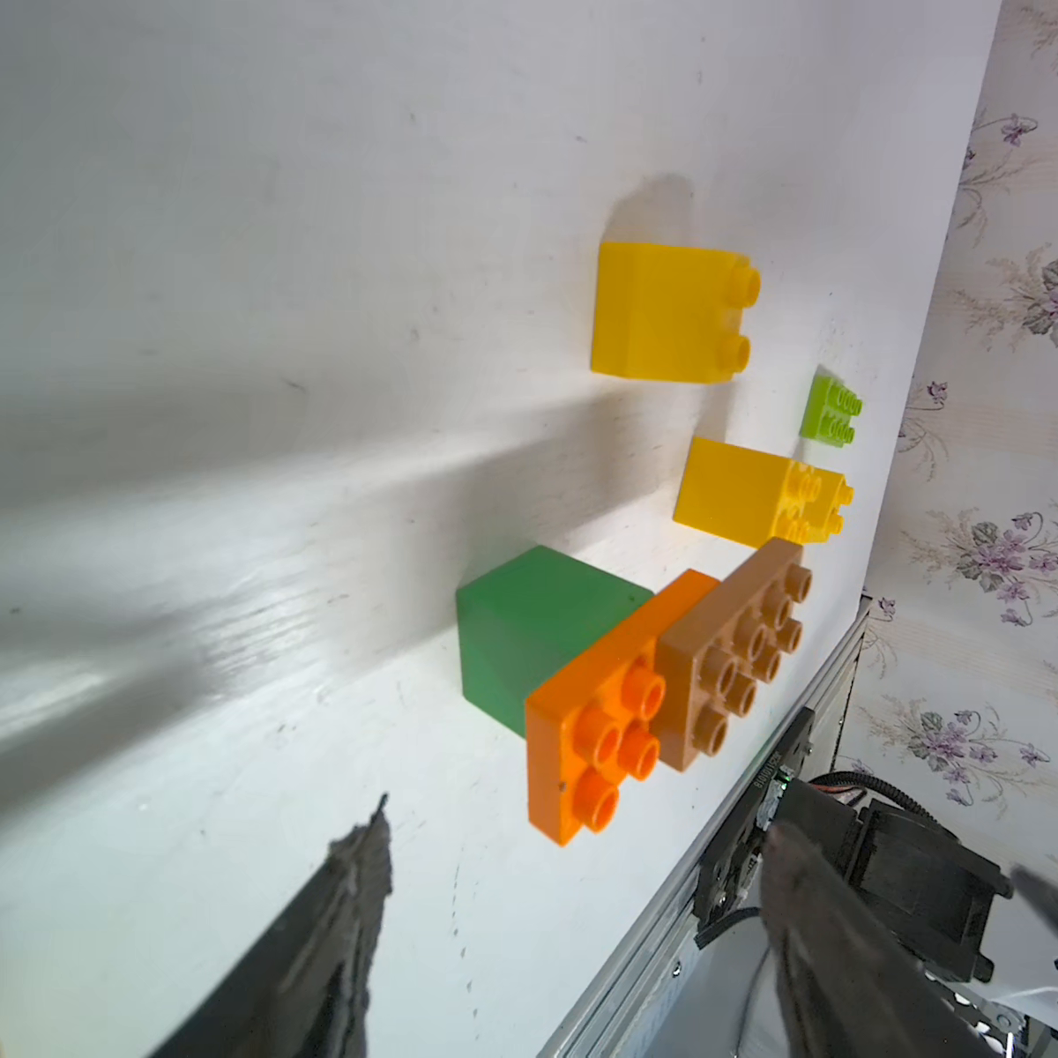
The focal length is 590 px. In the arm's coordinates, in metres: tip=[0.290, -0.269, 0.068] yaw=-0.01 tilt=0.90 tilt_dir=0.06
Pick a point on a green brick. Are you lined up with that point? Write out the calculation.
Green brick: pixel (540, 623)
Spot straight below the gripper: (359, 693)
Offset right in the picture ≈ 0.034 m
Offset up in the picture ≈ 0.009 m
Picture right, in the arm's axes = (cos(yaw), sin(yaw)) = (cos(-0.01), sin(-0.01)) = (1.000, -0.010)
Picture up, in the arm's axes = (-sin(yaw), cos(yaw)) = (0.010, 1.000)
Move = offset right * picture right + offset up * picture up = 0.034 * (1.000, -0.010) + 0.009 * (0.010, 1.000) = (0.034, 0.009) m
Target = tip + move = (0.290, -0.269) + (0.034, 0.009) = (0.324, -0.260) m
Distance to move = sqrt(0.034^2 + 0.009^2) = 0.035 m
Lined up (within 0.02 m)? 0.035 >= 0.02, so no
